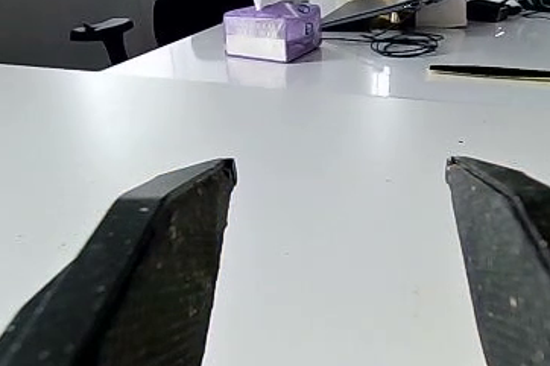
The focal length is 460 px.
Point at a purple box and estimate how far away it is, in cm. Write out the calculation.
Pixel: (280, 31)
Opposite edges: (225, 31), (319, 31)
Apparent size = 319 − 225 = 94 px
Physical size ≈ 13.2 cm
Distance = focal length × physical size / apparent size = 460 × 13.2 / 94 = 64.6 cm
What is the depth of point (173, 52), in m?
0.65
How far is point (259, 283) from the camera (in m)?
0.23
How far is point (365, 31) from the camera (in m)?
0.80
